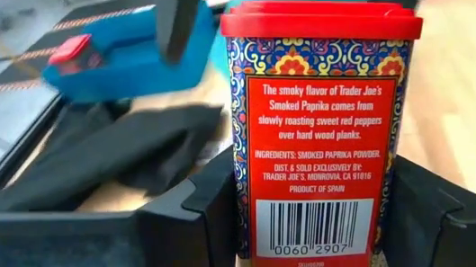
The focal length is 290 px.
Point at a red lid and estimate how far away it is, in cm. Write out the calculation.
Pixel: (72, 47)
Endpoints: (53, 64), (88, 34)
Size in pixels = sqrt((88 - 53)^2 + (64 - 34)^2) = 46 px
Actual size ≈ 7.4 cm
Depth = focal length * actual size / size in pixels = 290 * 7.4 / 46 = 46.7 cm
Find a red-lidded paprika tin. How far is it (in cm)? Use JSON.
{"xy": [320, 52], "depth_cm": 6.2}
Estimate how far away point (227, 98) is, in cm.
42.0
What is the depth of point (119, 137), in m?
0.352
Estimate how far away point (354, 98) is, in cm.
6.5
